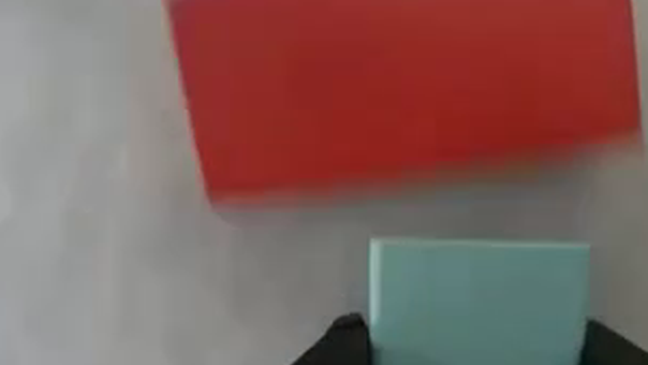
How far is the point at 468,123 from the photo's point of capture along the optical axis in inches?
3.62

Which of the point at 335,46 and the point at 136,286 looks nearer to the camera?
the point at 335,46

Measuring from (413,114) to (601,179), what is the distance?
0.037 m

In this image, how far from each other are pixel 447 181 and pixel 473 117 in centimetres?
1.9

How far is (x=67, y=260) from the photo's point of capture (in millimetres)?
114

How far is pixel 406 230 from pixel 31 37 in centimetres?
6.3

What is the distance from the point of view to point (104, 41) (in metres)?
0.110

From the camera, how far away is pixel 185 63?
94mm

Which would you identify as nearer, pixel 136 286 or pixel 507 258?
pixel 507 258

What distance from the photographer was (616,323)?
0.361 feet

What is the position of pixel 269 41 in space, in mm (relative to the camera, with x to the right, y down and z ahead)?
(-7, -18, 93)

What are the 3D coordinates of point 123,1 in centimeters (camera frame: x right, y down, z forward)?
(-2.9, -2.7, 10.9)

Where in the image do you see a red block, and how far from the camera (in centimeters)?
[406,61], 9.2 centimeters

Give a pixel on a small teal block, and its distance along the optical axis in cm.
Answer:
(479,361), 9.4 cm

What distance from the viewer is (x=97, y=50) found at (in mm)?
110

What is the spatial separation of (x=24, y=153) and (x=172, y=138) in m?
0.023

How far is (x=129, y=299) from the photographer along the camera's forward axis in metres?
0.114

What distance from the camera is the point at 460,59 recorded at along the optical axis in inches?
3.59
